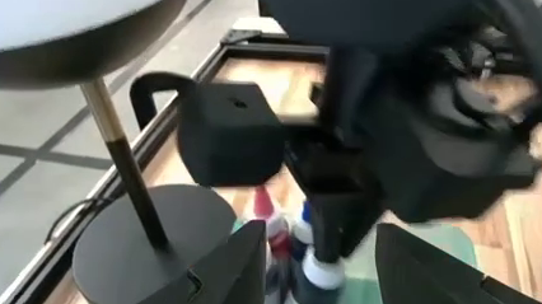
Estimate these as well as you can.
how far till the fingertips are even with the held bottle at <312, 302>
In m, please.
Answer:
around 0.133 m
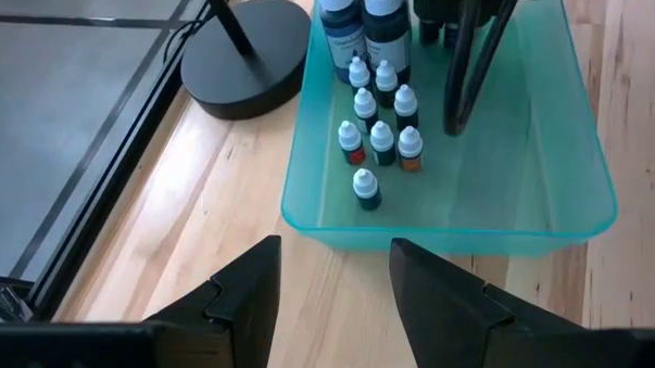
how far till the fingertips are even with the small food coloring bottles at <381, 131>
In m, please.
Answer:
around 0.171 m
